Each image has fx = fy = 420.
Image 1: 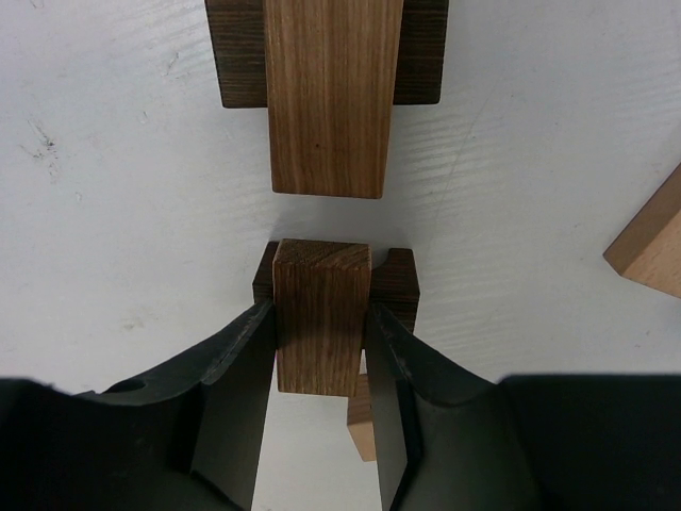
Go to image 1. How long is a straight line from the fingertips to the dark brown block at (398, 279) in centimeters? 3.0 centimeters
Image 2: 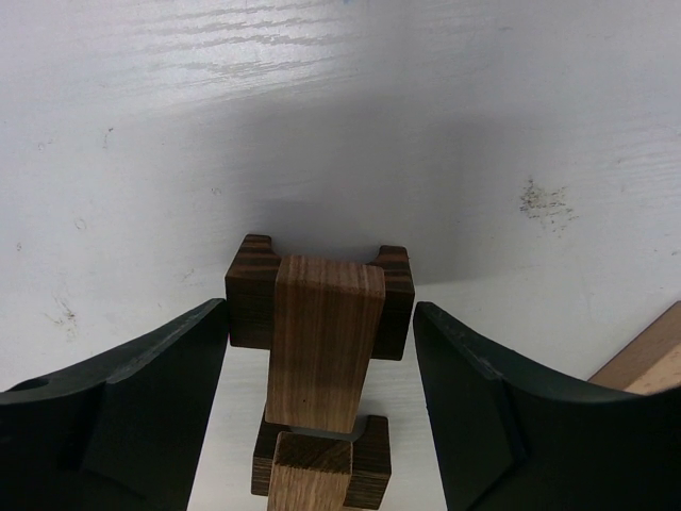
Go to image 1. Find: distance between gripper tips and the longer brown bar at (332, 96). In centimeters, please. 7.6 centimeters
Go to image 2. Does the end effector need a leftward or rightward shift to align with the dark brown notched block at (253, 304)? Left
